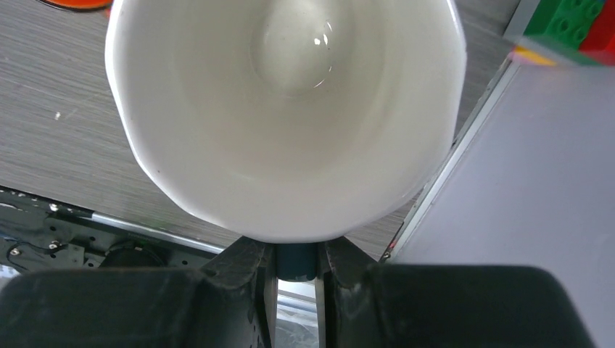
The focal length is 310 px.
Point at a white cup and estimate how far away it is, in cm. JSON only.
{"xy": [310, 87], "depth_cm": 18.0}
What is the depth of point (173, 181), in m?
0.092
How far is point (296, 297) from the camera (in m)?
0.388
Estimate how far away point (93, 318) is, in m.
0.030
